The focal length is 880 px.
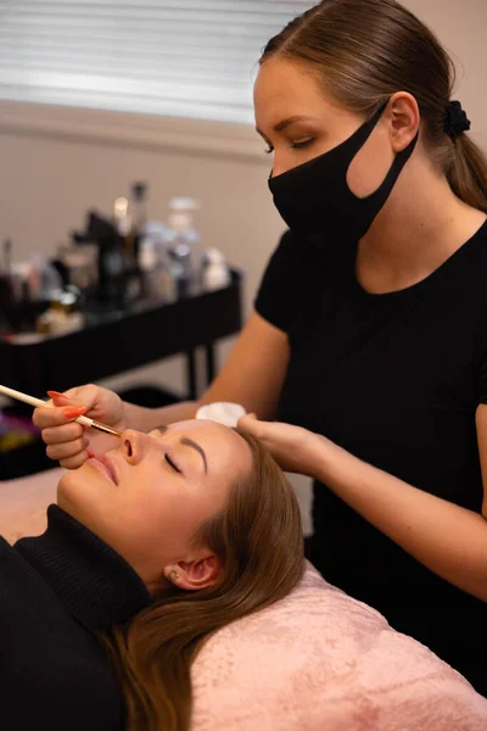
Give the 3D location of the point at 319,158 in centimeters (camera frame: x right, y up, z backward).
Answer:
(10, 27, -115)

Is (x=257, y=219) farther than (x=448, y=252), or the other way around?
(x=257, y=219)

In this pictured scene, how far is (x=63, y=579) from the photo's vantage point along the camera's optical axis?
1.04 meters

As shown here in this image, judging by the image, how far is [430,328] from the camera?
1213mm

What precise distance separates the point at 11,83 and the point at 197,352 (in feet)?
3.63

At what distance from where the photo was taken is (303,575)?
1.18m

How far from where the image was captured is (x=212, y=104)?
242cm

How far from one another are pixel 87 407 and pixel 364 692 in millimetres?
541

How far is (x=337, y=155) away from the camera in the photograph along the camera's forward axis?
3.75 ft

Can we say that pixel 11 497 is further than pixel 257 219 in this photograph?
No

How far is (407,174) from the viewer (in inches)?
46.5

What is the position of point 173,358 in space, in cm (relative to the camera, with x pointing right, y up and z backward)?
(-23, 2, -289)

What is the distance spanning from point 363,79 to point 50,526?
0.70 m

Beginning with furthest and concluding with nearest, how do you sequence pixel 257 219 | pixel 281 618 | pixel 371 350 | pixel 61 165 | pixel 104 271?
1. pixel 61 165
2. pixel 257 219
3. pixel 104 271
4. pixel 371 350
5. pixel 281 618

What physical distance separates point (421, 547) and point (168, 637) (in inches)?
13.8

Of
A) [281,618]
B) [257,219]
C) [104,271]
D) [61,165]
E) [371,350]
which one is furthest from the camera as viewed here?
[61,165]

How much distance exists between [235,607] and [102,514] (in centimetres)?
20

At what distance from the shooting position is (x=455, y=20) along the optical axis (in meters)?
1.76

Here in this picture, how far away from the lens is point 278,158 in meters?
1.19

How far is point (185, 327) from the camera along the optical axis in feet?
7.23

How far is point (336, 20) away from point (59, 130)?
1821 mm

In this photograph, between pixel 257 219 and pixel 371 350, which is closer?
pixel 371 350

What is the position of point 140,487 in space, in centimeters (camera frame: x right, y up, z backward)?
(-13, -15, -110)
